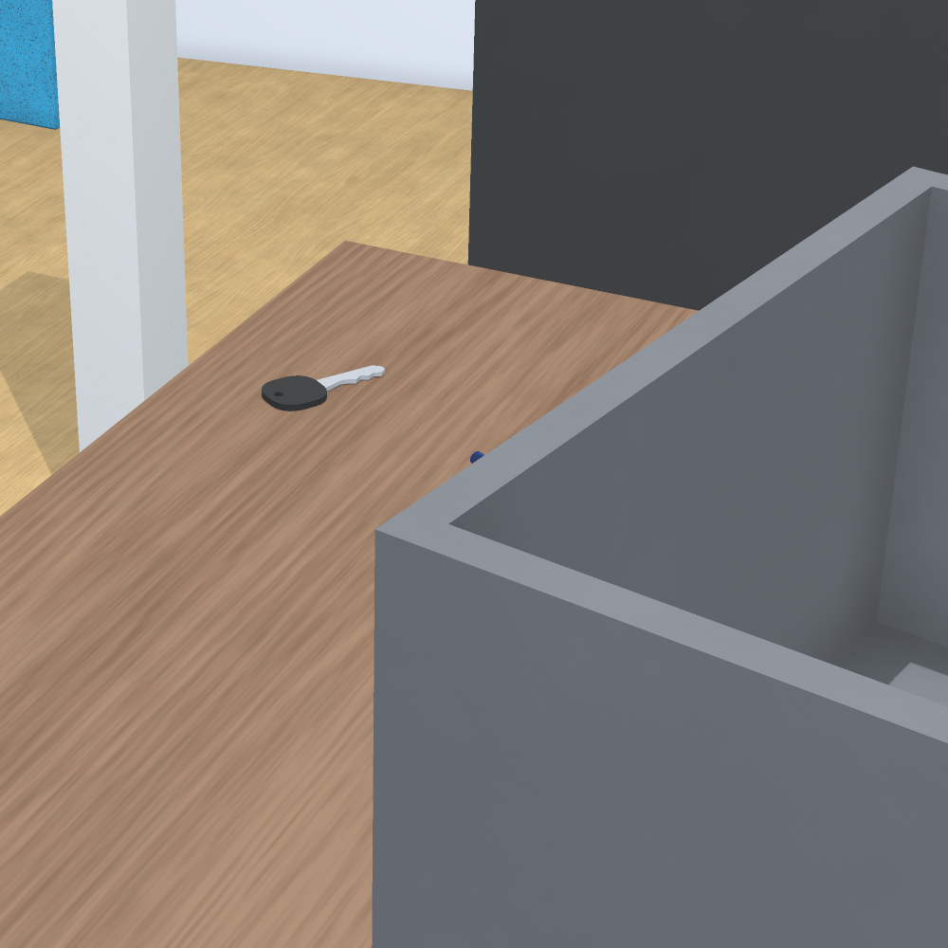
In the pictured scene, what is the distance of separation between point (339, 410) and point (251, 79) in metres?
2.77

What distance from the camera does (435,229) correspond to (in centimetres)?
317.8

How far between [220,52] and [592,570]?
3199 mm

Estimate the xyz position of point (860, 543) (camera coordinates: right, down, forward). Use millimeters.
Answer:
(132, 24, 815)

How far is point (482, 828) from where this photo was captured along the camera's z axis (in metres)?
0.59

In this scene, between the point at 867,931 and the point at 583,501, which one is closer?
the point at 867,931

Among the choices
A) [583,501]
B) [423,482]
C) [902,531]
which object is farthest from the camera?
[423,482]

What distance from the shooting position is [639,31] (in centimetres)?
124.1

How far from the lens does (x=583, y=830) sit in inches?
22.36

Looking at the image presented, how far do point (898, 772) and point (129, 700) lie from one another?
1.183ft

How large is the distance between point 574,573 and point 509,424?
0.44 metres

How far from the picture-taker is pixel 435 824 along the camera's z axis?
59.7 cm

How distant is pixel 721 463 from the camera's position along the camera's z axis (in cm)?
69.7

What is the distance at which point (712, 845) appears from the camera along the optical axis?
1.791 ft

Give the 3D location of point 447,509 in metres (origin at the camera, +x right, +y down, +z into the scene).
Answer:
(-0.006, 0.009, 0.578)

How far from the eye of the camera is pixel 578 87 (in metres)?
1.27

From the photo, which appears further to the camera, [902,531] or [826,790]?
[902,531]
